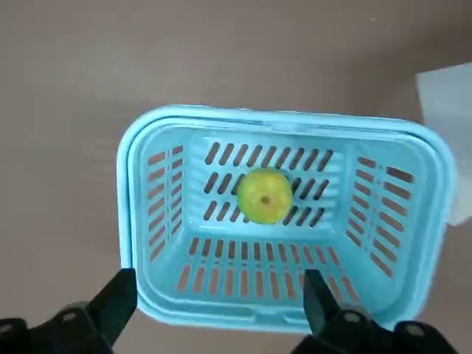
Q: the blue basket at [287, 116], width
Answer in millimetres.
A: 323
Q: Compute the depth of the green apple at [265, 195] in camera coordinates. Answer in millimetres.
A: 391
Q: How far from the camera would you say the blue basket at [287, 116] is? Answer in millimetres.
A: 263
